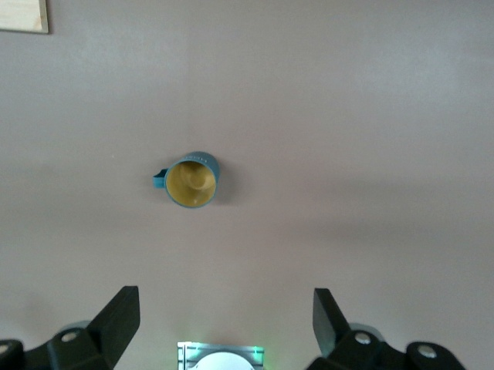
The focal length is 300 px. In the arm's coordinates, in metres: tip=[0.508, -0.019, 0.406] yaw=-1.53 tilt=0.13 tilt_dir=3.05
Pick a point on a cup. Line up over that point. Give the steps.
Cup: pixel (191, 179)
Going straight down, the gripper lands at: (244, 164)
Offset right in the picture ≈ -0.100 m
Offset up in the picture ≈ -0.027 m
Picture right, in the arm's axes = (cos(yaw), sin(yaw)) = (cos(-1.53), sin(-1.53)) = (0.041, -0.999)
Picture up, in the arm's axes = (-sin(yaw), cos(yaw)) = (0.999, 0.041)
Move = offset right · picture right + offset up · picture up = -0.100 · (0.041, -0.999) + (-0.027) · (0.999, 0.041) = (-0.031, 0.099) m
Goal = tip + move = (0.508, -0.019) + (-0.031, 0.099) = (0.477, 0.080) m
Length of the move = √((-0.031)² + 0.099²) = 0.104 m
Lined up already (within 0.02 m)? 0.104 ≥ 0.02, so no
